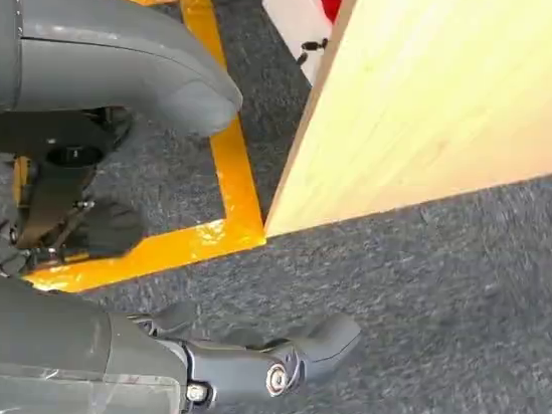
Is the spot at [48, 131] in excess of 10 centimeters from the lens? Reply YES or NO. YES
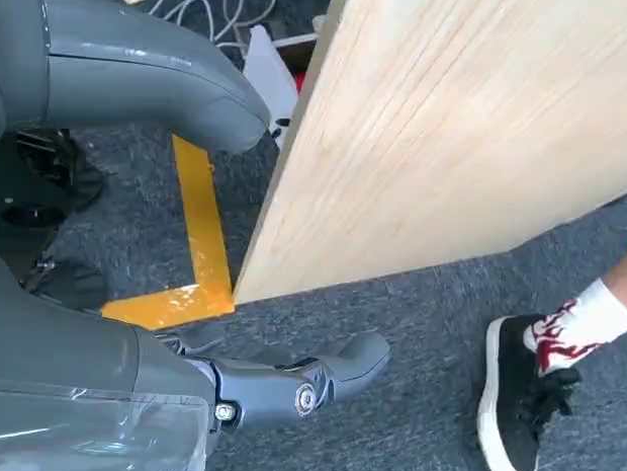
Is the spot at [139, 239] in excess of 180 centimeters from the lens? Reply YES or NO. NO
